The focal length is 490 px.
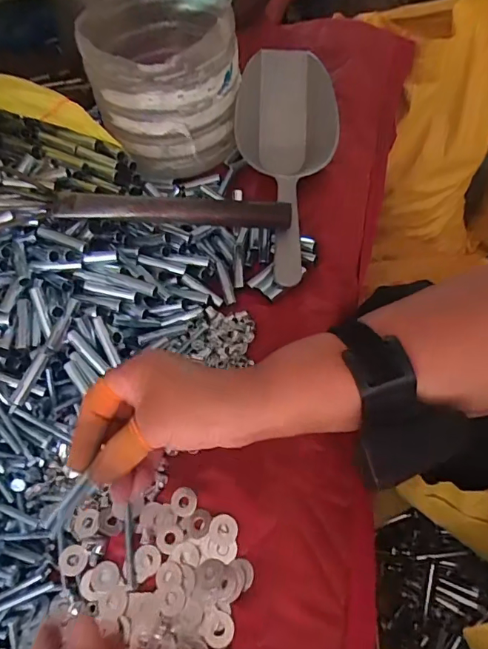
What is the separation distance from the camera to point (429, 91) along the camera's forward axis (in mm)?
712

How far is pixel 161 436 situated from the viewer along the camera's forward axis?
295 millimetres

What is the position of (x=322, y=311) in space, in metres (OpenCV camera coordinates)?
(0.070, -0.011, 0.438)

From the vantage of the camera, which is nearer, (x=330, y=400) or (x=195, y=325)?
(x=330, y=400)

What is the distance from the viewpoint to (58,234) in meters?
0.43

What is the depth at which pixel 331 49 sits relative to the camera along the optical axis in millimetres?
664

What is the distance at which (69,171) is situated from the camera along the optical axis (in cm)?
46.6

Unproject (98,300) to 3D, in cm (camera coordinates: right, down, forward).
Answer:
(-13.1, -2.1, 43.4)

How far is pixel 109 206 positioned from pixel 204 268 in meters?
0.10

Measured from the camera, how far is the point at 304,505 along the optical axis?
0.36 metres

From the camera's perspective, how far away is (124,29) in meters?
0.52

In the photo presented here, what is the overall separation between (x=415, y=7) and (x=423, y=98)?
0.14 metres

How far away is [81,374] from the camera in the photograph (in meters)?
0.42

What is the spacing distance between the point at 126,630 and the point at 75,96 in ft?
2.27

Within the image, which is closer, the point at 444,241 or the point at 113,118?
the point at 113,118

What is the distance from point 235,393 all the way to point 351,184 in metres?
0.34

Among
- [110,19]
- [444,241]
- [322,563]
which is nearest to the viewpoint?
[322,563]

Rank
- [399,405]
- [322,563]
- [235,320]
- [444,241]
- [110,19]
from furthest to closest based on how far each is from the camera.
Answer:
[444,241] → [110,19] → [235,320] → [322,563] → [399,405]

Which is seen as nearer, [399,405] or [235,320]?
[399,405]

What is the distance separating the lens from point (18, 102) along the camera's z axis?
457mm

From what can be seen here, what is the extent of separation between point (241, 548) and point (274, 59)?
19.55 inches

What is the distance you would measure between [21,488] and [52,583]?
7.5 centimetres

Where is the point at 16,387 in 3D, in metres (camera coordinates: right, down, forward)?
(-0.190, 0.053, 0.402)
